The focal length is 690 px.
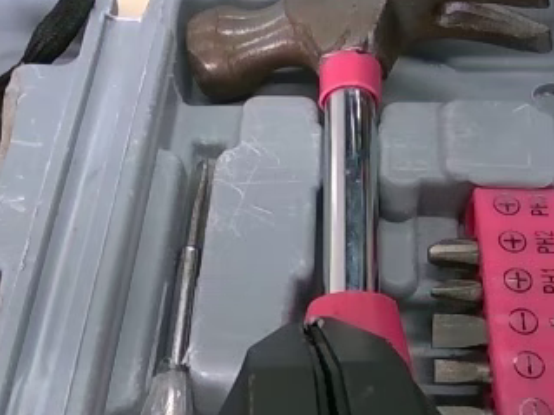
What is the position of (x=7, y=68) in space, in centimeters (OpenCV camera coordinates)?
(-6.7, -3.4, 17.2)

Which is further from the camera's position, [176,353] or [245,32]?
[245,32]

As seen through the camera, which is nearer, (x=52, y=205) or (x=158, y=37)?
(x=52, y=205)

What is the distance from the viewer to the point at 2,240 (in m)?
0.126

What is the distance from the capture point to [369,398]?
0.234 ft

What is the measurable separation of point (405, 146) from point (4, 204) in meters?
0.078

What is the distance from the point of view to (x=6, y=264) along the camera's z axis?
0.402 ft

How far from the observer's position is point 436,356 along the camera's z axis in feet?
0.375

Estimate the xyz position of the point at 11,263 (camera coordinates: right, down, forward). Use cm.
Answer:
(-4.9, 1.0, 12.3)

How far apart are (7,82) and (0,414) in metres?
0.082

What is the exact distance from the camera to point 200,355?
111mm

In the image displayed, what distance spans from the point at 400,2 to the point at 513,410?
0.289 ft

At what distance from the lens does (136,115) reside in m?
0.139

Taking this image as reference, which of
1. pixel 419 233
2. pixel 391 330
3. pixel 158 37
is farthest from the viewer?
pixel 158 37

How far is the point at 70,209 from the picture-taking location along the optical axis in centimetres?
12.8

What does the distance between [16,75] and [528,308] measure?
0.116 m

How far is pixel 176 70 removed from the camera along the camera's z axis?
15.1cm
